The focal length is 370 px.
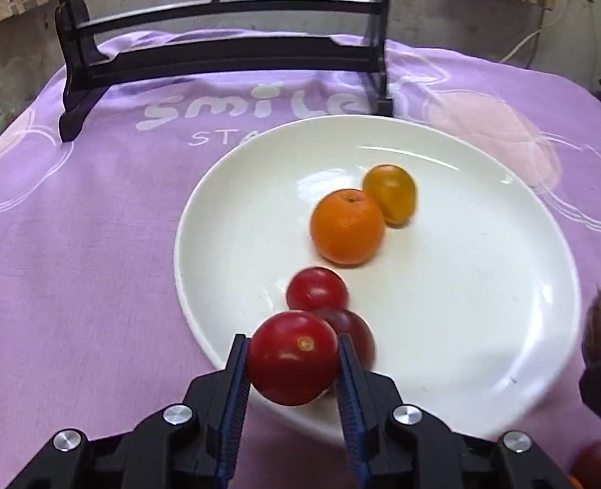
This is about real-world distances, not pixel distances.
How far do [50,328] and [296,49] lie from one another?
347 millimetres

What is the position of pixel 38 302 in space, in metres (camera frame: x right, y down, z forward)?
(-0.175, 0.038, 0.198)

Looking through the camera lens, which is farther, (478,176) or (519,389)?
(478,176)

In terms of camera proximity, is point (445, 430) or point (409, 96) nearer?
point (445, 430)

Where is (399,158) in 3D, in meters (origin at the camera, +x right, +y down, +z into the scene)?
(0.081, -0.070, 0.285)

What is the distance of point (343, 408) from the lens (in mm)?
93

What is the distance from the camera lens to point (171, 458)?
6.3 centimetres

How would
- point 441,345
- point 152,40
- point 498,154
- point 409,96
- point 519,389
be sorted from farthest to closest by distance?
point 152,40 → point 409,96 → point 498,154 → point 441,345 → point 519,389

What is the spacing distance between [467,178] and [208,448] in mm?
272

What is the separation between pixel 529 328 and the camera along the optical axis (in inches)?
7.56

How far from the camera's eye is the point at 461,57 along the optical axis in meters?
0.450

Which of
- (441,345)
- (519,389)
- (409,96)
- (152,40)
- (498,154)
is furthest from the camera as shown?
(152,40)

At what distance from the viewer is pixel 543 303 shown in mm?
197

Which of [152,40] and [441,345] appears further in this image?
[152,40]

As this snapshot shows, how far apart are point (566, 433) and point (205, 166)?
32.1cm

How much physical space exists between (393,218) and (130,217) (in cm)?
18.6

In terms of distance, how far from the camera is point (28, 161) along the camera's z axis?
29.6 centimetres

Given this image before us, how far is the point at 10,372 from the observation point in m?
0.164

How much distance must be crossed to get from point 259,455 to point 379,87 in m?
0.334

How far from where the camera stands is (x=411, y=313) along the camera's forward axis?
205 mm

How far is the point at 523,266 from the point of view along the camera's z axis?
223 mm

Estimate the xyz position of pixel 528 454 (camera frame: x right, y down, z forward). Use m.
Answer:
(0.049, 0.044, 0.058)

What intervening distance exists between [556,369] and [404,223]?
0.142 m
